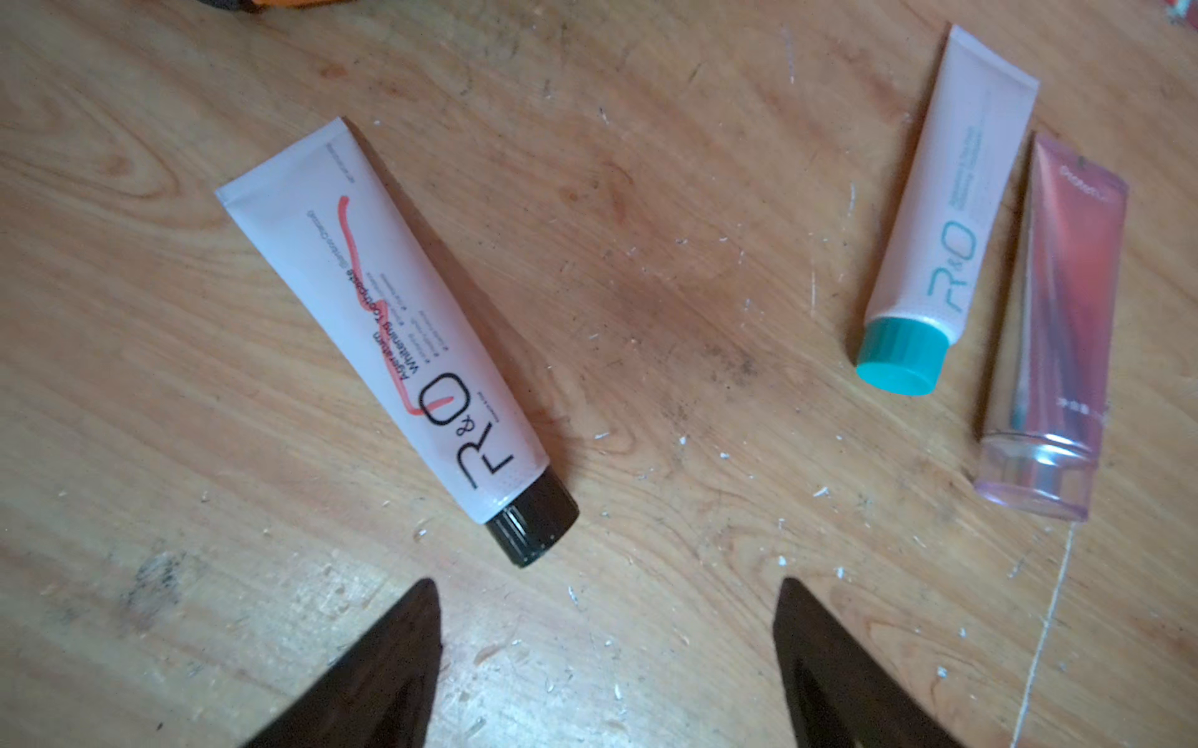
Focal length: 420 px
Query: Given that the black-capped tube at column 403, row 325 won't move, must the pink tube at column 1056, row 325 go left or right to reach it? Answer in JSON.
Result: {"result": "left"}
Query: the spot where the teal-capped tube at column 940, row 215 is: what camera-relative move (left/right, up/down, forward/back) gets the pink tube at column 1056, row 325 there? (in cm) Positive means right and down and forward. Answer in JSON.
Result: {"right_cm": -5.9, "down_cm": -4.1, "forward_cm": -1.1}
Query: Is the 7 cm finger gap wide enough to fit the teal-capped tube at column 940, row 215? Answer in JSON.
Result: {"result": true}
Query: Is the black-capped tube at column 403, row 325 too wide to go between the gripper's fingers at their full opening of 2 cm? Answer in JSON.
Result: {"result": true}
